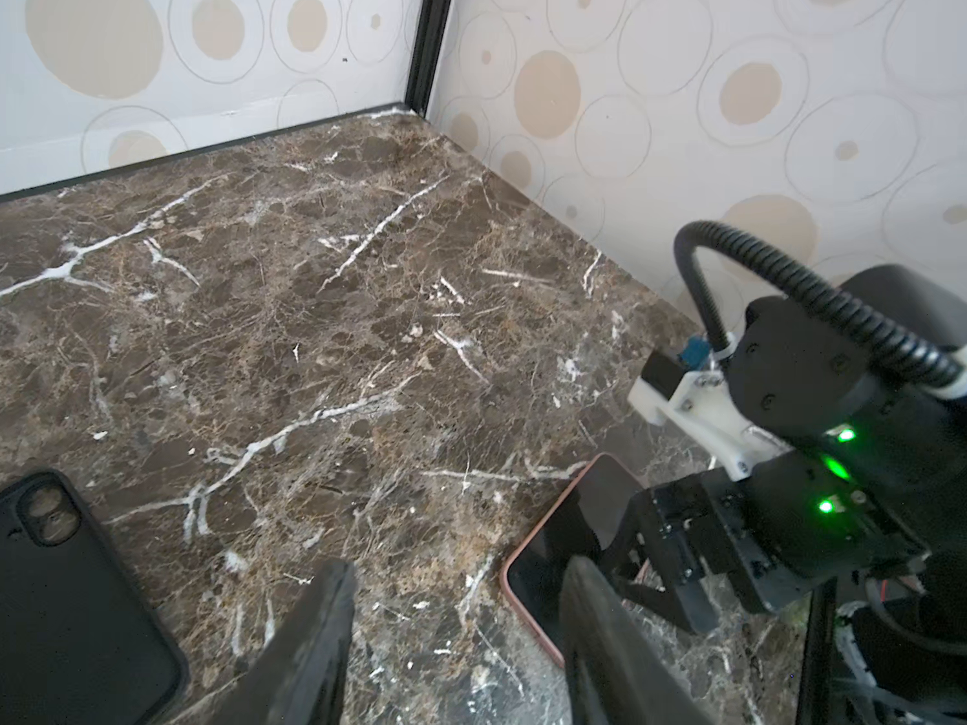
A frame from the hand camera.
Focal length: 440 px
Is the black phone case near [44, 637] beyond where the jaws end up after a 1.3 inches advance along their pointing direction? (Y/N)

Y.

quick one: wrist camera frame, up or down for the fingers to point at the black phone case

down

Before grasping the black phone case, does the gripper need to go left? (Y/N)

Y.

